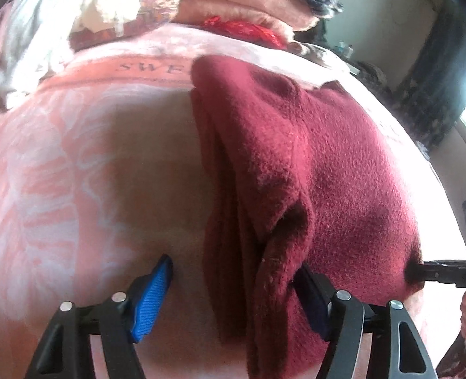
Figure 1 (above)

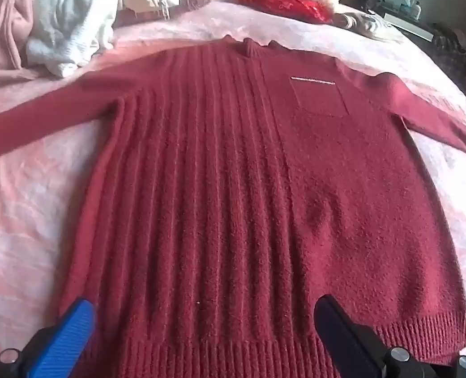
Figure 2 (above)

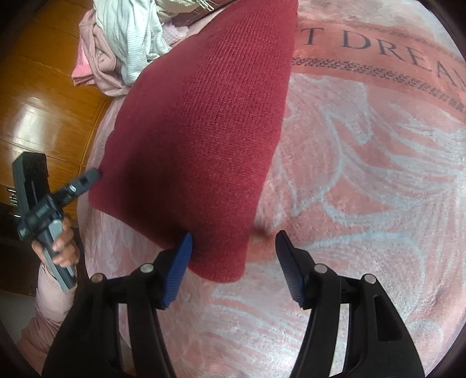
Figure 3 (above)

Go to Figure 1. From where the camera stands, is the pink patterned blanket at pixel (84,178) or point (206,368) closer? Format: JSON {"estimate": "point (206,368)"}
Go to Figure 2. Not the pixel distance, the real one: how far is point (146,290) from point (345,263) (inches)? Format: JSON {"estimate_in": 7.9}
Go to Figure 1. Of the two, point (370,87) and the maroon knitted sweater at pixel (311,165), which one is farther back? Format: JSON {"estimate": "point (370,87)"}
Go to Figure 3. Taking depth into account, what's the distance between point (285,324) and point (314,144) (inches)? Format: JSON {"estimate_in": 5.5}
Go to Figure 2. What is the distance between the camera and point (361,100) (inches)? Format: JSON {"estimate_in": 17.2}
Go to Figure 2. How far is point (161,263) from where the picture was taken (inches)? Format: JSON {"estimate_in": 9.5}
